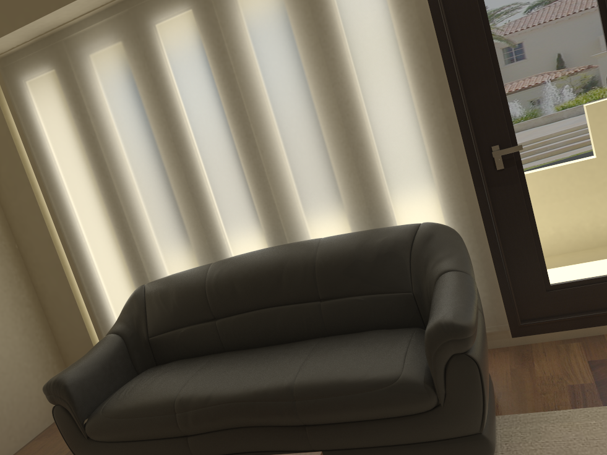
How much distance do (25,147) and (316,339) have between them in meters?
2.54

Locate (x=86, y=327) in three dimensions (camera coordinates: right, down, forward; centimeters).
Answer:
(-165, 76, 415)

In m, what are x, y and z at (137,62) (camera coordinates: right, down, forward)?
(-1.04, -1.03, 3.42)

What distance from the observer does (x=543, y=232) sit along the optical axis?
3.01 meters

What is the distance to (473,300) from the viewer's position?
237 cm

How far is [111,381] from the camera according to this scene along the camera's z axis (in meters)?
3.18

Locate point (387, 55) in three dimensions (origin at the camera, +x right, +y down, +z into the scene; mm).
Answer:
(451, -924, 2951)

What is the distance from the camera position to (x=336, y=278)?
291 centimetres

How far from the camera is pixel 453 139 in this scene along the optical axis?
2.96 m

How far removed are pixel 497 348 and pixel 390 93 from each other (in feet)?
5.21

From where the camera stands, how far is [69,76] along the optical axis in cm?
360

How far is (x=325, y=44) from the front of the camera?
3.04 m

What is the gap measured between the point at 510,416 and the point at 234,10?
258cm

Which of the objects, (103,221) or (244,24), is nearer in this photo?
(244,24)

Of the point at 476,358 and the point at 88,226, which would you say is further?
the point at 88,226

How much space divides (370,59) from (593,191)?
4.47ft

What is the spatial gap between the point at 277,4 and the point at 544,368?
2423 mm

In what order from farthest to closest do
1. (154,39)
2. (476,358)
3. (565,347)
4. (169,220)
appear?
(169,220) → (154,39) → (565,347) → (476,358)

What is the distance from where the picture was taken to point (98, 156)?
3.69 meters

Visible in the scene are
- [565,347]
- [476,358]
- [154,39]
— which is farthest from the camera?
[154,39]

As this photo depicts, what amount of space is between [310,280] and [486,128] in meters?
1.24

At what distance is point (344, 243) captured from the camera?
2970 millimetres

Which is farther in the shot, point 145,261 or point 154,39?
point 145,261
